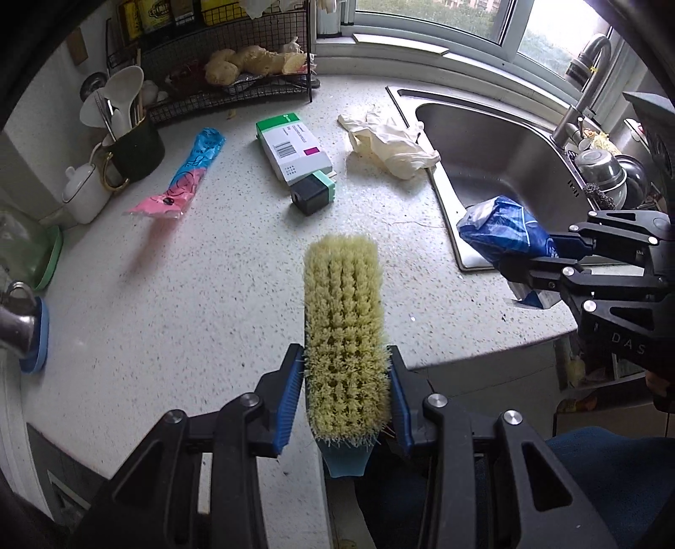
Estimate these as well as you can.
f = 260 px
**Question:** Sweeping your gaze from the left side of the picture, which of the pink-and-blue wrapper or the charger would you notice later?
**Answer:** the charger

**Question:** If the pink-and-blue wrapper should be pushed toward the charger, do the fingers go on its right or left side in the camera image?
**Answer:** left

